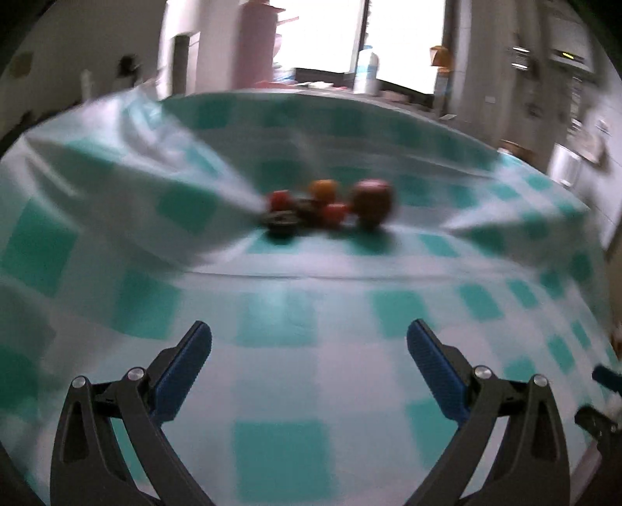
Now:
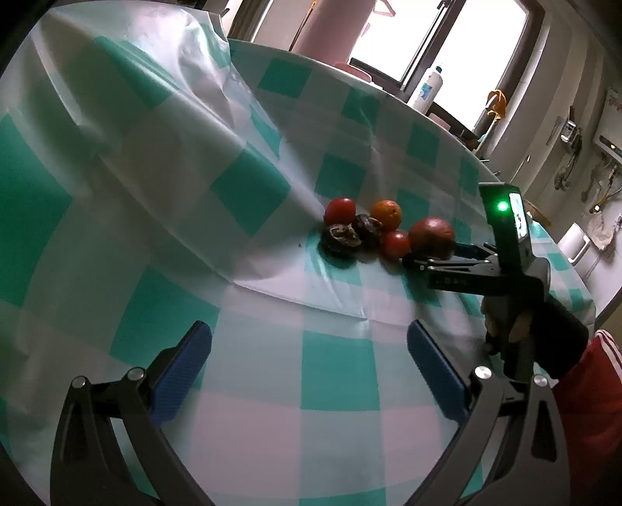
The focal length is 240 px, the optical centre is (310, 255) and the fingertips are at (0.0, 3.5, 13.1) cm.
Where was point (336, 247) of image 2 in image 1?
[277, 229]
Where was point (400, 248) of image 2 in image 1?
[338, 216]
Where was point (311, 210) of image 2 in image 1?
[250, 208]
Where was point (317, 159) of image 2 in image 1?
[254, 168]
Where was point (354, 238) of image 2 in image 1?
[292, 218]
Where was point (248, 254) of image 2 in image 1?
[202, 249]
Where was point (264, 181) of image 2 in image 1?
[203, 200]
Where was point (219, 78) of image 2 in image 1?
[154, 136]
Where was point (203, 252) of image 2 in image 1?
[165, 254]
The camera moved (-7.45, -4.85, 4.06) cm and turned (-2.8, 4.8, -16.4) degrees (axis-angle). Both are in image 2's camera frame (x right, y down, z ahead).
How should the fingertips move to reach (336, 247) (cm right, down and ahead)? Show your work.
Match in image 1: (277, 229)
Lens distortion: small
Corrected for the turn = (277, 229) rotated by (2.8, -4.8, 16.4) degrees = (267, 205)
Disparity in x = 267 - 336 = -69 px
Pixels from centre = 267 - 310 = -43 px
Depth = (focal length * move right - pixels from centre * move ahead) / disparity = (240 * (-7.45) - (-43) * 4.06) / (-69) = (-1788 - (-174.58)) / (-69) = -1613.42 / (-69) = 23.4 cm
Right of the camera = (x - centre x) * depth / focal length = (336 - 310) * 23.4 / 240 = 2.5 cm
Down from the camera = (y - centre y) * depth / focal length = (247 - 255) * 23.4 / 240 = -0.8 cm
Offset = (right, down, depth) - fingertips = (2.5, -0.8, 23.4) - (0.0, 3.5, 13.1) = (2.5, -4.3, 10.3) cm
Between the fingers? no
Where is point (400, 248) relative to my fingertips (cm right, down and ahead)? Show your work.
Match in image 1: (338, 216)
Lens distortion: small
Corrected for the turn = (338, 216) rotated by (2.8, -4.8, 16.4) degrees = (330, 211)
Disparity in x = 330 - 400 = -70 px
Pixels from centre = 330 - 310 = 20 px
Depth = (focal length * move right - pixels from centre * move ahead) / disparity = (240 * (-7.45) - 20 * 4.06) / (-70) = (-1788 - 81.2) / (-70) = -1869.2 / (-70) = 26.7 cm
Right of the camera: about 10.6 cm
Down from the camera: about -0.8 cm
Offset = (right, down, depth) - fingertips = (10.6, -0.8, 26.7) - (0.0, 3.5, 13.1) = (10.6, -4.3, 13.6) cm
Between the fingers? no
